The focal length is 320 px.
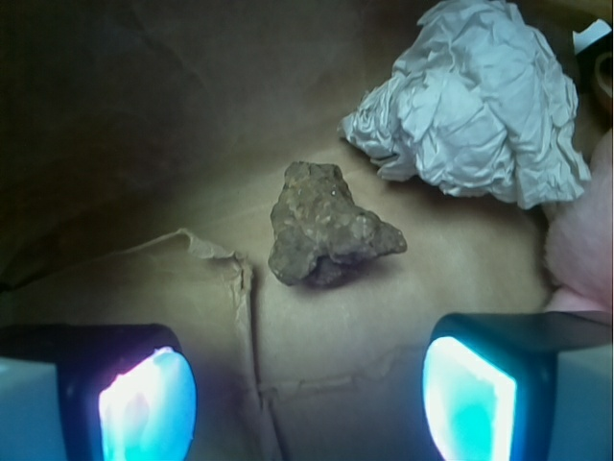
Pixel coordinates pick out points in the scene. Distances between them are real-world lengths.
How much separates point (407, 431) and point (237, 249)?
0.074 m

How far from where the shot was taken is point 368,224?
0.246ft

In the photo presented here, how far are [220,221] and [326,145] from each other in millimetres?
45

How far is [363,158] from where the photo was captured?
0.109m

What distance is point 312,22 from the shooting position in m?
0.088

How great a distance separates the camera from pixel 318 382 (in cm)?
9.3

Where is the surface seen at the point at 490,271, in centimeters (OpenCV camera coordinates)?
(6.1, 1.1, 9.5)

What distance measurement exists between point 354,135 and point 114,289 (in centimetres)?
9.4

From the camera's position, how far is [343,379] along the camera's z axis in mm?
92

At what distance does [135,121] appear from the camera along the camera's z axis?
0.088 metres

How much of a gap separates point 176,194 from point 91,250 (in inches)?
1.38

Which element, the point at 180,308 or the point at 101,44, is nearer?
the point at 101,44

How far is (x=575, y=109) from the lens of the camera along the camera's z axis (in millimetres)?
71

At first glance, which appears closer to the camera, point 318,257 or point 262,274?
point 318,257

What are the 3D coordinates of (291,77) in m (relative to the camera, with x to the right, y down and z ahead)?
(0.000, -0.050, 0.099)

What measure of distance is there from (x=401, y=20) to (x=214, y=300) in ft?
0.336

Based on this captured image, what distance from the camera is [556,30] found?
89mm

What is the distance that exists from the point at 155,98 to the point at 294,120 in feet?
0.144

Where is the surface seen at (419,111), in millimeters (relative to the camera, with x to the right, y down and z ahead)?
(29, -28, 70)

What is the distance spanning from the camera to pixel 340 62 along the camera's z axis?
10.0 centimetres
